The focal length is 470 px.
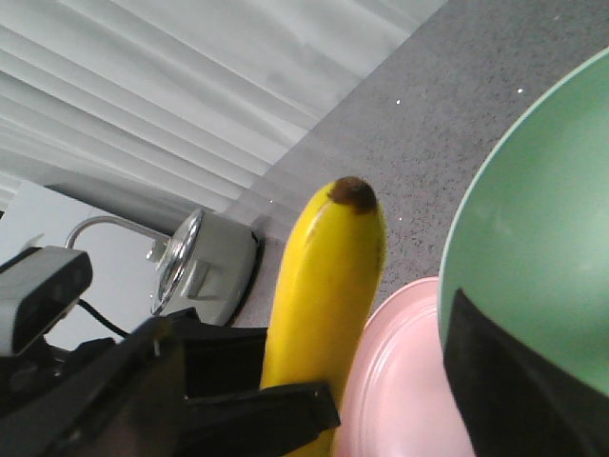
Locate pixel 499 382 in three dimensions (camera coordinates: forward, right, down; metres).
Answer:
(0.087, 0.036, 0.030)

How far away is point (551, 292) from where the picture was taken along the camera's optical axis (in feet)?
0.866

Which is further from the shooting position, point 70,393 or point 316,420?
point 316,420

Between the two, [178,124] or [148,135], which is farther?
[148,135]

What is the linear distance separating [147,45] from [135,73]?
0.352 ft

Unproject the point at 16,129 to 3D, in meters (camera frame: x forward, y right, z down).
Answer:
(1.474, -0.888, -0.273)

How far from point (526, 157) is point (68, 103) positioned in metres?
1.191

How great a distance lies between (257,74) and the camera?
896mm

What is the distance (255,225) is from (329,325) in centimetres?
91.2

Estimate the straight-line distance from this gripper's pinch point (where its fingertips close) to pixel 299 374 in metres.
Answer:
0.080

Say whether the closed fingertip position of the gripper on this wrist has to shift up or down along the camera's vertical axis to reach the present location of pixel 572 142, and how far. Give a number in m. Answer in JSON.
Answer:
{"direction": "up", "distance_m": 0.072}

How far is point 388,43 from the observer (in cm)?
75.5

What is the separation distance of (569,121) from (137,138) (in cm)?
116.2

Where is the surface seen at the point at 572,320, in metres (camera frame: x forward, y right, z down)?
(0.255, 0.146, 0.055)

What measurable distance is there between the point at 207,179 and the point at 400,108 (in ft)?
2.652

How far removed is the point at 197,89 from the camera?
987 mm

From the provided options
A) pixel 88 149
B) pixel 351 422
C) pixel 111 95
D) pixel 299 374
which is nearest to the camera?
pixel 299 374

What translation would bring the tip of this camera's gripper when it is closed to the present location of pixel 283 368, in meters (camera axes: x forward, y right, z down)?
(0.076, -0.011, 0.030)

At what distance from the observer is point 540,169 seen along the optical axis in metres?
0.263

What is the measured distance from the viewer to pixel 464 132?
0.485 metres

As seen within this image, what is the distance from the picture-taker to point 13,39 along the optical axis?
3.282ft

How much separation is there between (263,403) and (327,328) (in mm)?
41

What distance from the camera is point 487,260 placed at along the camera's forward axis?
26.9 centimetres

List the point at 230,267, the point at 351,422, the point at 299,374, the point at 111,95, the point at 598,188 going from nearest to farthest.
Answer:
the point at 299,374 → the point at 598,188 → the point at 351,422 → the point at 230,267 → the point at 111,95

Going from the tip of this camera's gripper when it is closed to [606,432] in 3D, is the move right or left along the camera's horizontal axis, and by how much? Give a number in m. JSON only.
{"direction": "right", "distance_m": 0.039}

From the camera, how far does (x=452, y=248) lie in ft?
0.883

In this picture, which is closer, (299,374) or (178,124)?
(299,374)
